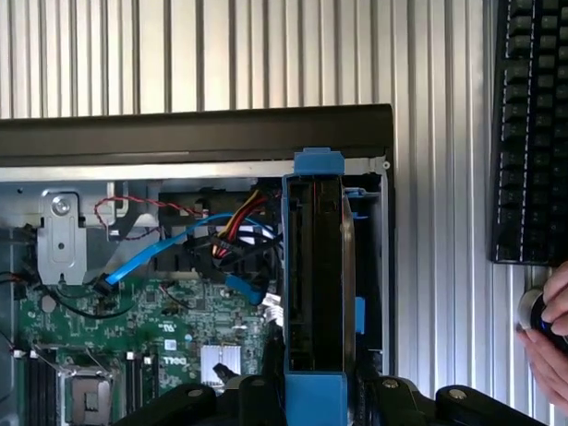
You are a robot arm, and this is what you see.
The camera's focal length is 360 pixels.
Operator: Which is at less depth: the disk at pixel (315, 276) or the spot at pixel (519, 226)?
Robot: the disk at pixel (315, 276)
Operator: Depth of the keyboard at pixel (539, 130) from the viewer, in inches?
Robot: about 14.2 inches
Operator: The spot at pixel (401, 36) — depth, in inches?
Robot: about 16.0 inches
